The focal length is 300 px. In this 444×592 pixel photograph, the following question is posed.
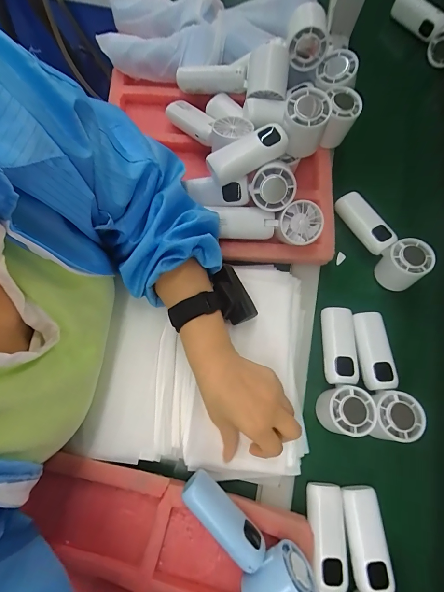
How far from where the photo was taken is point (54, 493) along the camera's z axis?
1.138 ft

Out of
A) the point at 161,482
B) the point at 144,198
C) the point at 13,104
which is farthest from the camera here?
the point at 161,482

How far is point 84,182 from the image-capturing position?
241 mm

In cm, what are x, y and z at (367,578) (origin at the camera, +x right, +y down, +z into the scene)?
(15.5, 30.0, 32.3)

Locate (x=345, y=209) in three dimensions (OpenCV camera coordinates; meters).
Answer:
(0.176, -0.123, 0.434)

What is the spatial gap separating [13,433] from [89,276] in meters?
0.136

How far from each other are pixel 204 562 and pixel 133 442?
0.150m

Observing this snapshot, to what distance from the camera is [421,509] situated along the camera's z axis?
1.526ft

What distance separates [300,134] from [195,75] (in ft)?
0.659

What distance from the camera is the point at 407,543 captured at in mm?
454

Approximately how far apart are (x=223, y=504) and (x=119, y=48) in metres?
0.594

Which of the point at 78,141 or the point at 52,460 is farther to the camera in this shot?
the point at 52,460

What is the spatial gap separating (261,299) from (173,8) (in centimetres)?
44.8

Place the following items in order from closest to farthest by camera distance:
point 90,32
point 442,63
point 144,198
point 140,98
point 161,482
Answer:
point 144,198, point 161,482, point 140,98, point 442,63, point 90,32

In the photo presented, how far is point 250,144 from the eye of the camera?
36.3 centimetres

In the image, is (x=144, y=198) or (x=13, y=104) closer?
(x=13, y=104)

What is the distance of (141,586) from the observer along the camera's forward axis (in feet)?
1.031

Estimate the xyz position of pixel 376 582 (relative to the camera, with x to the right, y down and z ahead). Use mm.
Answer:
(163, 302, 320)

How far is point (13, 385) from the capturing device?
0.228 meters

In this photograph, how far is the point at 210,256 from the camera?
0.349 m

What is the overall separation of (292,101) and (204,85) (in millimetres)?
165

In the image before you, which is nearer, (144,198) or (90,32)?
(144,198)

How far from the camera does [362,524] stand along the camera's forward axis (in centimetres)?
34.2
